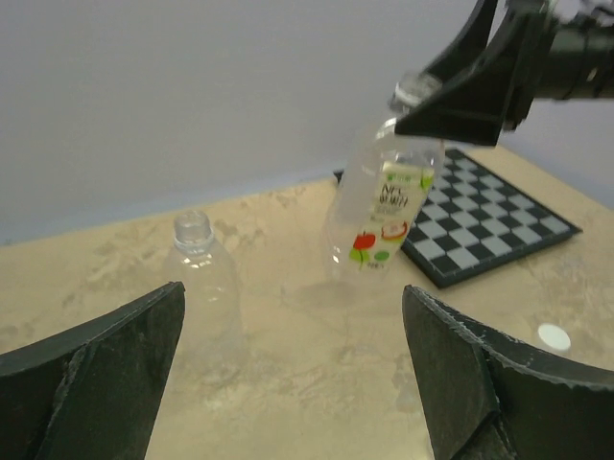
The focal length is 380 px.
> If you tore the picture into two strips with a vertical tear separating the taller bottle at (x=390, y=172) from the shorter bottle at (x=212, y=344), which strip would the taller bottle at (x=390, y=172) be on, the left or right strip?
Right
> With x increasing toward the image's left edge, which of the taller bottle at (x=390, y=172) or the shorter bottle at (x=212, y=344) has the larger x?
The shorter bottle
> If a banner gradually covered the image from the top down, which of the shorter bottle at (x=212, y=344) or the taller bottle at (x=390, y=172) would be hidden first?
The taller bottle
